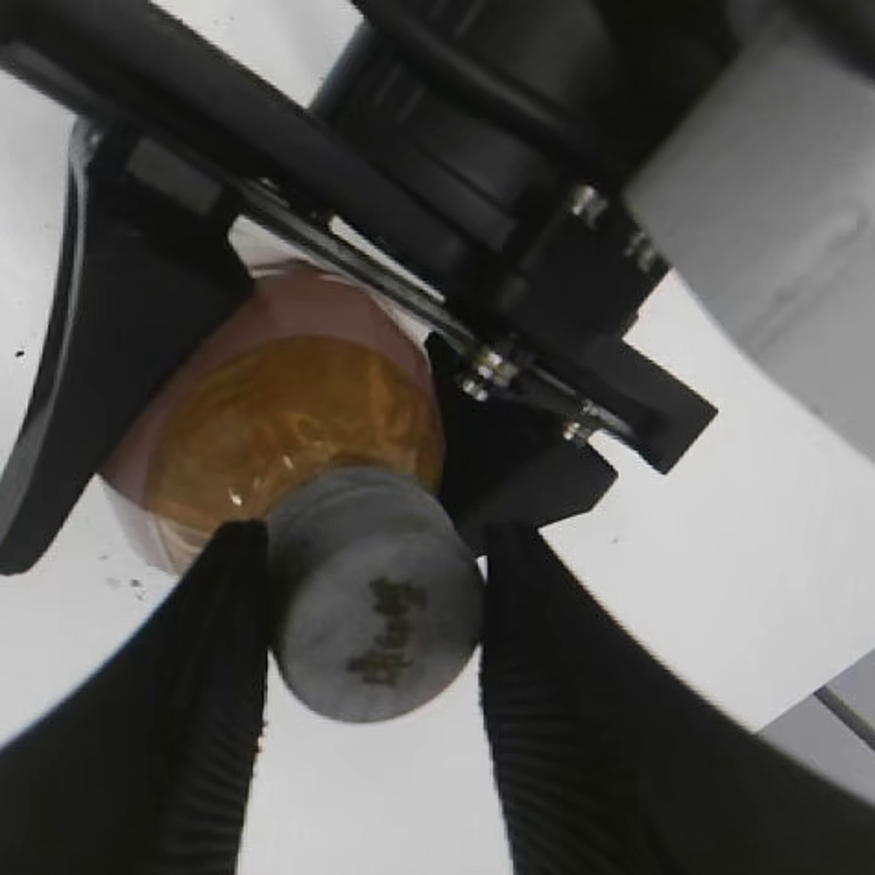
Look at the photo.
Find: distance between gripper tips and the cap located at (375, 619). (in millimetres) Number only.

13

